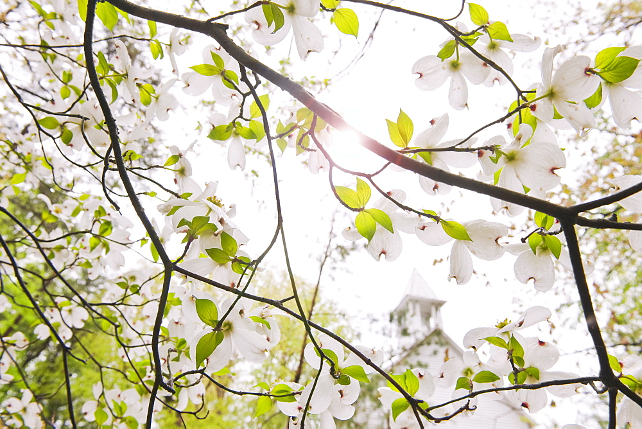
### The pair of green leaves at [209, 337] — real length in cm?
The longest visible dimension of the pair of green leaves at [209, 337] is 6.5 centimetres.

### Width across the white petal at [306, 36], please. (in cm)
For the white petal at [306, 36], the width is 2.8 centimetres.

### Could you estimate how far the pair of green leaves at [209, 337] is from the camera in cm?
The image puts the pair of green leaves at [209, 337] at a depth of 40.9 centimetres.

